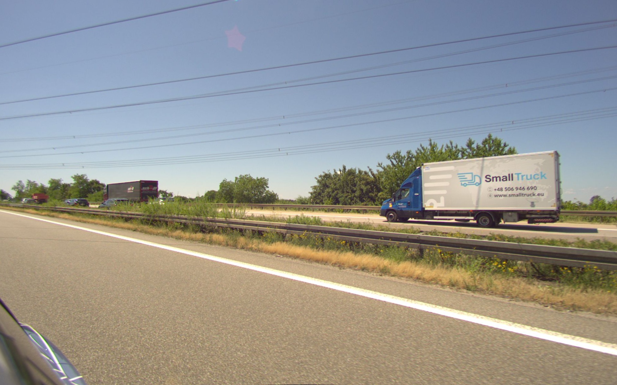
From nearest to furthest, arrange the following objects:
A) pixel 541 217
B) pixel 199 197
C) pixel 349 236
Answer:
1. pixel 349 236
2. pixel 199 197
3. pixel 541 217

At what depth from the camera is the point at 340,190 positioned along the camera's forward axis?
3482cm

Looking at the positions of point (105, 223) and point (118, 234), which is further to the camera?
point (105, 223)

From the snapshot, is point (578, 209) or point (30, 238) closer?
point (30, 238)

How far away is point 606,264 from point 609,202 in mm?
11244

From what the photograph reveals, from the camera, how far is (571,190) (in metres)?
13.7

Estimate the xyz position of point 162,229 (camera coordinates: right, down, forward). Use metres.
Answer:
(-6.49, 1.68, 14.68)

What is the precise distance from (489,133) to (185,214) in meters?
28.2

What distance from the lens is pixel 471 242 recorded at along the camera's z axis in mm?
6070

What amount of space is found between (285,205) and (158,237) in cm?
2743

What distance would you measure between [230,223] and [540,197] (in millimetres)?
13587

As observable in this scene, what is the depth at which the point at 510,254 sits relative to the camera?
5.64 m

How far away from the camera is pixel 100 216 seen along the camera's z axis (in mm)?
21144

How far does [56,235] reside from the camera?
1280 centimetres

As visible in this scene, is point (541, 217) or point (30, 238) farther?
point (541, 217)

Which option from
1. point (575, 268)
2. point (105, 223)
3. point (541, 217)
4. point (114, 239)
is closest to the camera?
point (575, 268)

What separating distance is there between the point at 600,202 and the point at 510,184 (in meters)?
3.22

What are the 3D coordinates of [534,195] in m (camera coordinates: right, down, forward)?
(10.46, 0.17, 14.53)

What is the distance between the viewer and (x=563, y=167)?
13880 millimetres

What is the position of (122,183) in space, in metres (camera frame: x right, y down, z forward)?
(-28.36, -1.14, 50.11)

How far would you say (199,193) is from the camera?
42.4ft

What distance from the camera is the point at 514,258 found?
18.7 ft

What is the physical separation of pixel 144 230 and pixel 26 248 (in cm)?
522
